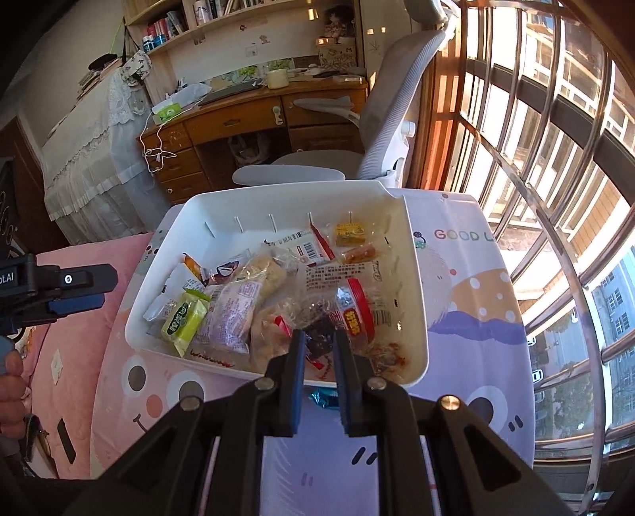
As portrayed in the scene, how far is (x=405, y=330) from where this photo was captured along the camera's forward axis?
23.0cm

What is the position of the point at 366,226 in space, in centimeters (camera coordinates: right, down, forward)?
(7.0, -7.0, 34.7)

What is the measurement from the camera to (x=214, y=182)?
1209mm

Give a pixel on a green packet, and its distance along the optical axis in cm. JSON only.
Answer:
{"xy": [184, 319], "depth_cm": 21.2}

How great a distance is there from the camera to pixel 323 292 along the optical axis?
25.8 cm

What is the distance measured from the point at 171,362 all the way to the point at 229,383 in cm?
10.1

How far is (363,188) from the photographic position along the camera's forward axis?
11.93 inches

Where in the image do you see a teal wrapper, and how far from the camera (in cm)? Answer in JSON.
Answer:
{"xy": [322, 397], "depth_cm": 19.8}

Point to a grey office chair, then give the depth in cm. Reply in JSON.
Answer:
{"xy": [385, 115], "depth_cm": 38.0}

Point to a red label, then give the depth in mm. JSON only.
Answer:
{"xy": [357, 313], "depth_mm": 231}

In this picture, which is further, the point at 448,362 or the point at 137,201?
the point at 137,201

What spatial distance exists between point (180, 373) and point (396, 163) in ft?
2.12

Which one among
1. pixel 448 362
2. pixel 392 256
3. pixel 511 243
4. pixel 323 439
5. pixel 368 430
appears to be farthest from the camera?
pixel 511 243

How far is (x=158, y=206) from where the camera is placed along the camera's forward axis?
126.8 centimetres

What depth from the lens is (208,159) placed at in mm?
1115

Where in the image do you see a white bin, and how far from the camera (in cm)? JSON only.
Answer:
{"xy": [416, 317], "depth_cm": 20.1}

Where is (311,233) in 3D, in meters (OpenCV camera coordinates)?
(-0.010, -0.058, 0.351)

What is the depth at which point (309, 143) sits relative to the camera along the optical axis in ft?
3.17

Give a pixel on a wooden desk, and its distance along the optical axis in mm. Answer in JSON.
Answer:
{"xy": [238, 123], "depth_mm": 880}

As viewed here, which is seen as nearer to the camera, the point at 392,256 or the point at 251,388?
the point at 251,388

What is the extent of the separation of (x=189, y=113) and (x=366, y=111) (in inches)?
31.20

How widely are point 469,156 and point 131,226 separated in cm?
190.6

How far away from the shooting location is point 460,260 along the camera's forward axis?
0.31m
